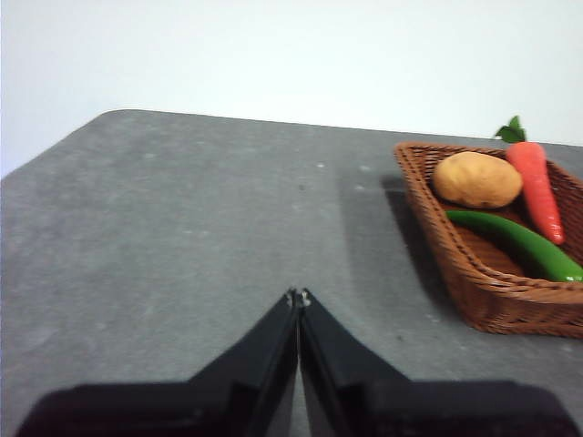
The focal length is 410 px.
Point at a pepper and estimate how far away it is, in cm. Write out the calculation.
Position in the image: (519, 240)
Endpoints: (509, 253), (526, 227)
Size in the image = sqrt((526 - 509)^2 + (253 - 227)^2) = 31 px
True size: about 2.8 cm
Distance from the camera = focal length * true size / size in the image = 410 * 2.8 / 31 = 37.0 cm
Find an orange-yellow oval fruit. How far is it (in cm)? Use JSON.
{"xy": [475, 178], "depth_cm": 45.3}
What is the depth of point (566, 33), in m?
0.703
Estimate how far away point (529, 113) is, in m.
0.771
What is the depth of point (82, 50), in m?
0.704
